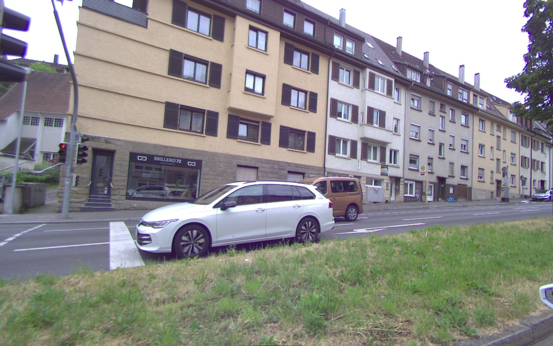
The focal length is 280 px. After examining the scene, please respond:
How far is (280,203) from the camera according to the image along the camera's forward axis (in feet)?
20.6

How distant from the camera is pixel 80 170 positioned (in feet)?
47.0

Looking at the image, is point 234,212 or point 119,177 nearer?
point 234,212

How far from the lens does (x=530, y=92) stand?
35.4ft

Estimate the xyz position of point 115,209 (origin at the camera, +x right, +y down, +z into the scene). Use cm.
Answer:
(-797, 159, 1385)

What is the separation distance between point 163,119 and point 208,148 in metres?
3.02

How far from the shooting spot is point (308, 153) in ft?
71.4

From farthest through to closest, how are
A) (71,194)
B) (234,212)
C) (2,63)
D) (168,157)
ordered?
(168,157) → (71,194) → (234,212) → (2,63)

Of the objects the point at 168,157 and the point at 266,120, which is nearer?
the point at 168,157

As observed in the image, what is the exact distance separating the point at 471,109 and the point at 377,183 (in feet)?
57.8

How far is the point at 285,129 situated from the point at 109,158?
37.1 ft

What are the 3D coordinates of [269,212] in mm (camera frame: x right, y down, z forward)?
(-196, 758, 6073)

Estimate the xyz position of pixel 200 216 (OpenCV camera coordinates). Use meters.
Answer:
(-1.46, 0.73, 5.28)

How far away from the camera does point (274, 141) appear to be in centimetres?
2028

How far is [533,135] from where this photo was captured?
144 feet

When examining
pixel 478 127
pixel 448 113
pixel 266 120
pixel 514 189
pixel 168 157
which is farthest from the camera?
pixel 514 189

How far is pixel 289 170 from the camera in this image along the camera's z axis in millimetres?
21066

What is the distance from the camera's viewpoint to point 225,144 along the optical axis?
60.2ft

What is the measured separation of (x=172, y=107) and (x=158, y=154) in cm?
278

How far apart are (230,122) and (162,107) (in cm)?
419

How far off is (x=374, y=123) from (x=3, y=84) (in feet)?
218

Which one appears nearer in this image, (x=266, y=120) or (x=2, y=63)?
(x=2, y=63)

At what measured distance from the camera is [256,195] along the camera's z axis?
6057 mm
